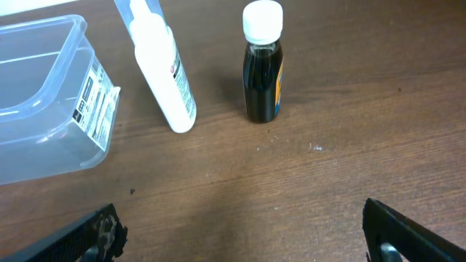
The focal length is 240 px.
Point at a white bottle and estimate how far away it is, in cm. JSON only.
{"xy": [156, 52], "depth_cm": 18.3}
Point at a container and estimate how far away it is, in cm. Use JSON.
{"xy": [59, 93], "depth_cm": 19.4}
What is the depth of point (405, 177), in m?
0.20
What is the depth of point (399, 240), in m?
0.07
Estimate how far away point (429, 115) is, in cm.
23.3
